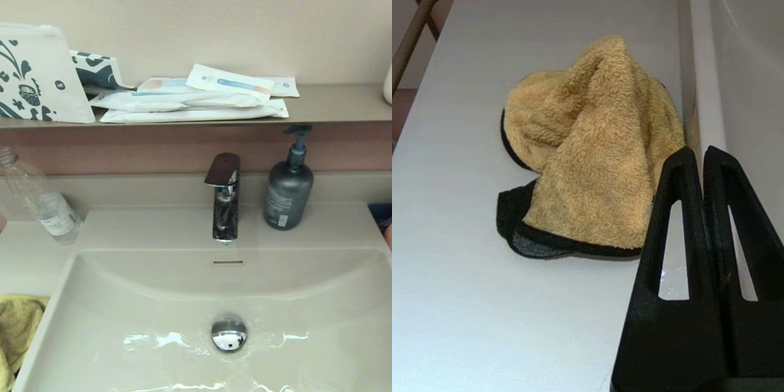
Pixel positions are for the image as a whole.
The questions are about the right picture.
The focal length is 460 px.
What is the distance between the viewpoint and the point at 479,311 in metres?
0.29

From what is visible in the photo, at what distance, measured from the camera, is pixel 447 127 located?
0.38 metres

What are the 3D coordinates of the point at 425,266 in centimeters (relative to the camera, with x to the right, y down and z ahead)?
(-10.2, 4.5, 31.4)

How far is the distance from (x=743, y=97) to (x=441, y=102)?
256 mm

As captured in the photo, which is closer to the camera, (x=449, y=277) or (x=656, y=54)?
(x=449, y=277)

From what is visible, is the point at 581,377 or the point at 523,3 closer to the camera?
the point at 581,377

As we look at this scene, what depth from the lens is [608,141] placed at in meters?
0.27

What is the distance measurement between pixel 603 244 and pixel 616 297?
0.04m

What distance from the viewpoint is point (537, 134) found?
319mm

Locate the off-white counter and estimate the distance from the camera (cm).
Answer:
(441, 289), 30.3 cm

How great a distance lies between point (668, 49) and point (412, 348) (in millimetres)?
314

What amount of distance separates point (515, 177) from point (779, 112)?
24.2cm

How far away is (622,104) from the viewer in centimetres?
25.8

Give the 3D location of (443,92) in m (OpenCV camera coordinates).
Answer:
(-0.119, -0.087, 0.404)

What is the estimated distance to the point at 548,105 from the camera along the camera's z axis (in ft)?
1.03

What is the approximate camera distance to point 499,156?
1.188 feet

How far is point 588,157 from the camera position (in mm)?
274

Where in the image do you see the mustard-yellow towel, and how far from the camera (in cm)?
(592, 149), 27.1 cm
